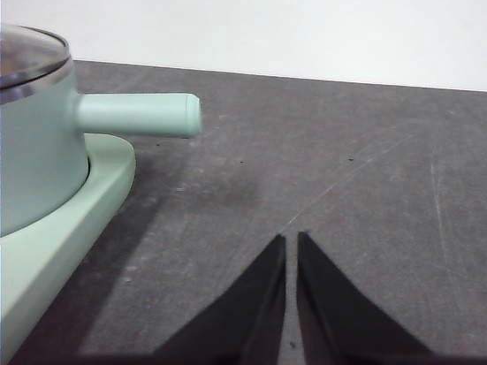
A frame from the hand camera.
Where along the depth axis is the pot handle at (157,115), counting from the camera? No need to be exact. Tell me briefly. In this image, the depth of the pot handle at (157,115) is roughly 26 centimetres.
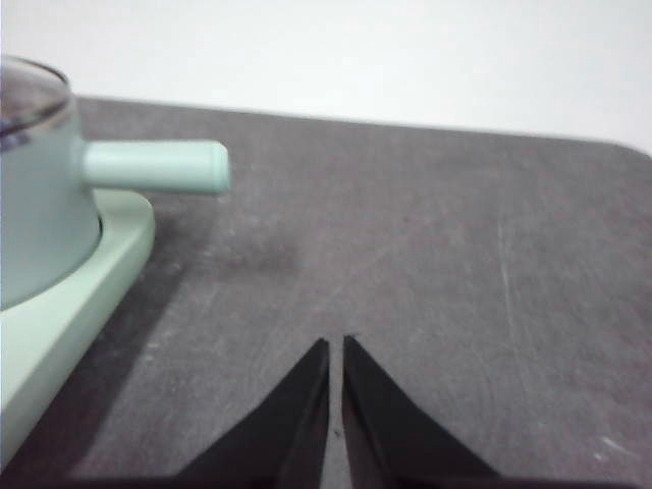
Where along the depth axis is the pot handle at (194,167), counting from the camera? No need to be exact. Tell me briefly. In this image, the depth of the pot handle at (194,167) is roughly 26 centimetres.
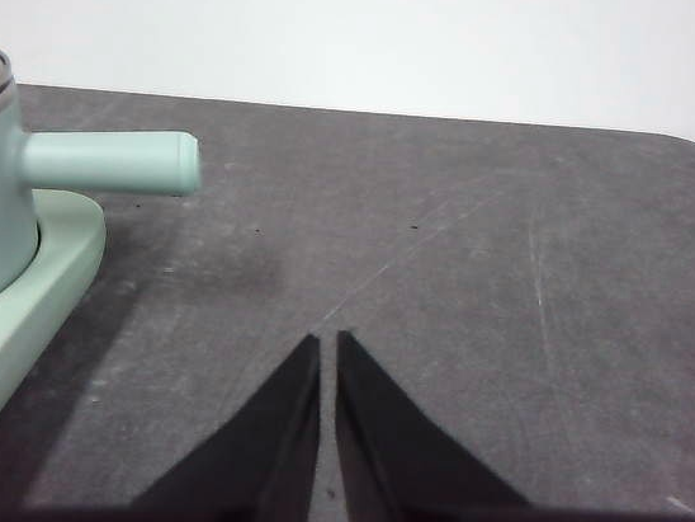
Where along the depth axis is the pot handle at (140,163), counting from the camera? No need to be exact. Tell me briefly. In this image, the depth of the pot handle at (140,163) is roughly 27 centimetres.
